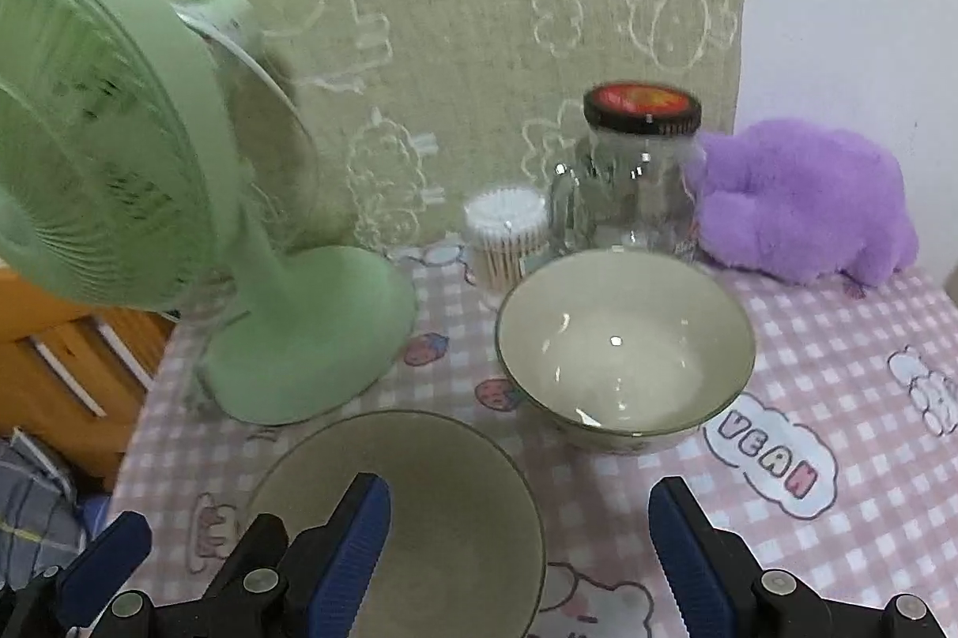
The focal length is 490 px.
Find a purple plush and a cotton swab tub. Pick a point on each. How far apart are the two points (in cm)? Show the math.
Purple plush: at (808, 206), depth ≈ 30.0 cm
Cotton swab tub: at (506, 234), depth ≈ 28.9 cm
Offset across the image ≈ 22.4 cm
Depth offset = 30.0 − 28.9 = 1.1 cm
Distance = √(offset across the image² + depth offset²) = √(22.4² + 1.1²) = 22.4 cm
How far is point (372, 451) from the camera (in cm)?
20.1
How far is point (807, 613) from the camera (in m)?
0.063
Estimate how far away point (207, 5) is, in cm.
17.2
